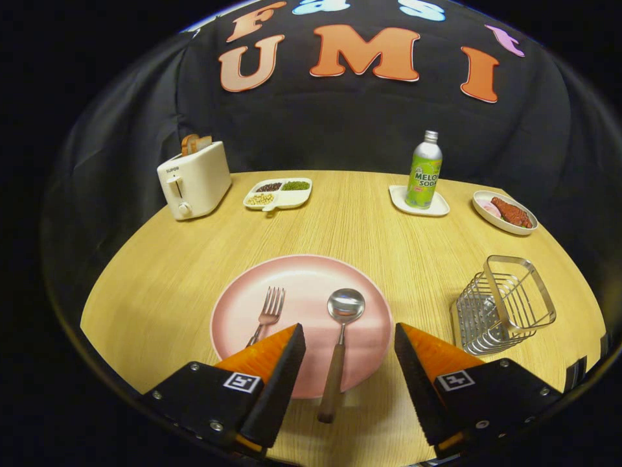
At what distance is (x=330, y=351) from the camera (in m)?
0.19

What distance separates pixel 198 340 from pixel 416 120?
81.6 cm

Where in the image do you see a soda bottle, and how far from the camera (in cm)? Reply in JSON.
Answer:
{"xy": [424, 172], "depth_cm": 35.4}

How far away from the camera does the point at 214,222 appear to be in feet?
1.46

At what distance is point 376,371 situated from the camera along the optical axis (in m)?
0.16

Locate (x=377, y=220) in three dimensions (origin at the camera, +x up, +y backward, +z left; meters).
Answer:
(0.030, -0.395, -0.127)

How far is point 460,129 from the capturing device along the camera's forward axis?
0.50m

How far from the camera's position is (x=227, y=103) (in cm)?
64.8

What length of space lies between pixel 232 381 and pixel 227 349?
150 millimetres

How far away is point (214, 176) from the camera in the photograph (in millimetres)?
467

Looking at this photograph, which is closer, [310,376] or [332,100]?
[310,376]

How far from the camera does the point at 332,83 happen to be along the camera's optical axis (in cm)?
52.4

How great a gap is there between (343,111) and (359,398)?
0.79 meters

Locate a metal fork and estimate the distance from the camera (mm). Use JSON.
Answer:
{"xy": [269, 310], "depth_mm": 236}

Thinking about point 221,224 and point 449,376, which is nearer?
point 449,376

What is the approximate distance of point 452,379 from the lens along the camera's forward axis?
0.162ft

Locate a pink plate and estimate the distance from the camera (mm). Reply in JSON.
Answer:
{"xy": [293, 285], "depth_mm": 267}

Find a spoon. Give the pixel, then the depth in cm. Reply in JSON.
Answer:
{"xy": [341, 337], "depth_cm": 19.4}

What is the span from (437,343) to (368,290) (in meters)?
0.14

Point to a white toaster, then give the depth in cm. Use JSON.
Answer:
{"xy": [194, 179], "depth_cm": 40.0}

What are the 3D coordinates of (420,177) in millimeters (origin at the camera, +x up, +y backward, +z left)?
(131, -365, -211)

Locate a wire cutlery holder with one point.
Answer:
(503, 305)

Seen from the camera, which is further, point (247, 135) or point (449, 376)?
point (247, 135)
